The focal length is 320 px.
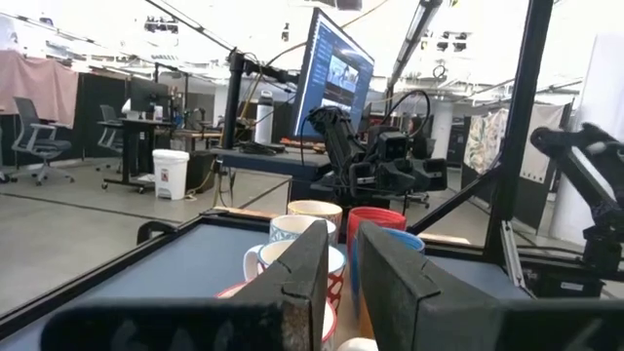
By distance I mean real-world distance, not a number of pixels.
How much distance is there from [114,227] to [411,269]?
3.044 metres

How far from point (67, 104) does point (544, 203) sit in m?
5.693

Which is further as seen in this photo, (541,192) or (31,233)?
(541,192)

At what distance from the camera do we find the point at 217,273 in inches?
21.86

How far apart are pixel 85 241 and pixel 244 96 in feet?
5.935

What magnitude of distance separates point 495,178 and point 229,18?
493.1 cm

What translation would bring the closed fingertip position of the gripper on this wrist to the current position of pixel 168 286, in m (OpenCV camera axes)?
(-0.241, 0.150, 0.385)

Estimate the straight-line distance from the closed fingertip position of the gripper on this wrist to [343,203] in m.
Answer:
0.665

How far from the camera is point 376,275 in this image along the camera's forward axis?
0.269ft

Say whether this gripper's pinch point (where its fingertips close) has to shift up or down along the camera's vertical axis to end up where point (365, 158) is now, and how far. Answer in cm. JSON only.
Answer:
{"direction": "up", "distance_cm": 6.2}

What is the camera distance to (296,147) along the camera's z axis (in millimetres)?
1526

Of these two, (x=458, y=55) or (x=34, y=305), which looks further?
(x=458, y=55)

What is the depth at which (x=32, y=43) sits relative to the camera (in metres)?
4.282

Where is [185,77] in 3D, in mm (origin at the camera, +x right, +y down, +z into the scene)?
(-1968, -1548, 4801)

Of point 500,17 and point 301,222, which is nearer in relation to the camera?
point 301,222

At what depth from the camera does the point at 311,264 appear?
0.073 m

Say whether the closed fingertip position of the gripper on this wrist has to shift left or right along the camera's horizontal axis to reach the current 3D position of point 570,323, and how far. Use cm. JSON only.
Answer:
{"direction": "right", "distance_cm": 1.9}

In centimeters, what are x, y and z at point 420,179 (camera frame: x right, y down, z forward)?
(19.1, 0.2, 56.7)

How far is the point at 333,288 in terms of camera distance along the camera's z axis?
0.285 metres

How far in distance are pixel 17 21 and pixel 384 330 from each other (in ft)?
19.655

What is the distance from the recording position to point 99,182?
390.3cm

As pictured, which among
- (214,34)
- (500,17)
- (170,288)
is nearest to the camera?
(170,288)

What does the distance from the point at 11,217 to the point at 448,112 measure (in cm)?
508.8

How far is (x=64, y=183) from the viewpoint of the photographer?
3.705 metres

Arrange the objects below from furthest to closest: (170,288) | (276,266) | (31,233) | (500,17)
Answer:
(500,17)
(31,233)
(170,288)
(276,266)

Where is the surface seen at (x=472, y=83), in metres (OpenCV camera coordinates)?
(2.262, -1.368, 4.495)

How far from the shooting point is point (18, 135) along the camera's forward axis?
3463 millimetres
